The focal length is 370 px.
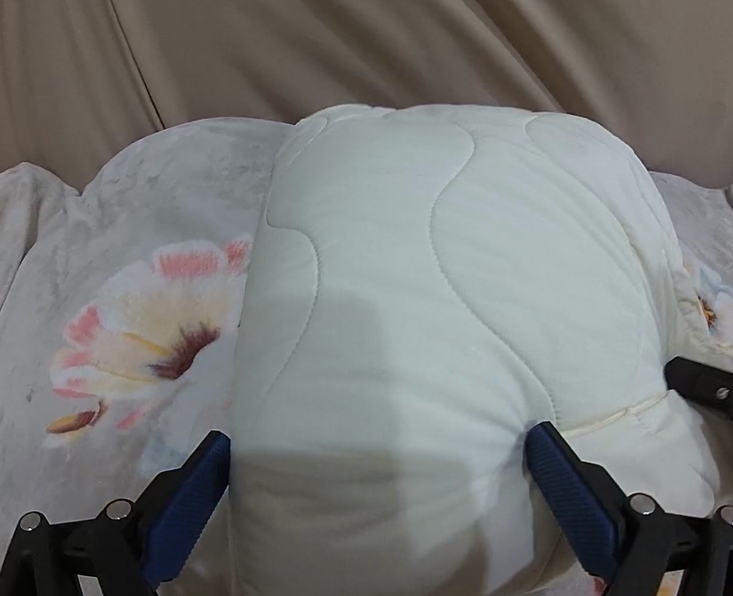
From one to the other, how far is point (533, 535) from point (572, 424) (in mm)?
42

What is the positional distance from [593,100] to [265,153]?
0.435 metres

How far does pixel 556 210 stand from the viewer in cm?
13.3

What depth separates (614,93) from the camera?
14.59 inches

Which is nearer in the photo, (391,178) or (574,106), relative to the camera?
(391,178)

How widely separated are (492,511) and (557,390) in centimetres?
4.6

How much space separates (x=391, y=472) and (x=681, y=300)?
181 millimetres

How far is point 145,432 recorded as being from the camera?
175mm

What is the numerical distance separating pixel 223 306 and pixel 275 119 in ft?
0.940

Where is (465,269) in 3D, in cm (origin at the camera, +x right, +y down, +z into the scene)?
(3.1, -0.9, 11.5)

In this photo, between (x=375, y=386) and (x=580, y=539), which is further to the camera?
(x=375, y=386)

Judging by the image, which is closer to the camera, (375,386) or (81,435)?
(375,386)

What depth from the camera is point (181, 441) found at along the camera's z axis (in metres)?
0.172

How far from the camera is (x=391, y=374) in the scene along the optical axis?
3.89 inches

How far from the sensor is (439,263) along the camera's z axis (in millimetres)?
114

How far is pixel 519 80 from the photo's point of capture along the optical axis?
38.0cm

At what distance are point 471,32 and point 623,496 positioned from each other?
18.40 inches

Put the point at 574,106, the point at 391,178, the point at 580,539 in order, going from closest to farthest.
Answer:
the point at 580,539, the point at 391,178, the point at 574,106

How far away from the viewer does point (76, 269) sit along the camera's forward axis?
286mm

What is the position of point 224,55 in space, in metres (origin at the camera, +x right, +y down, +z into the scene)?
(-0.174, -0.301, 0.358)

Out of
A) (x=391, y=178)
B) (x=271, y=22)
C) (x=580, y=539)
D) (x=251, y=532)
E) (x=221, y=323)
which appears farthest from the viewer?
(x=271, y=22)

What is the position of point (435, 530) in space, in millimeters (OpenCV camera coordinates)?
(19, 63, 85)

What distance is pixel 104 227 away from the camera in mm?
320
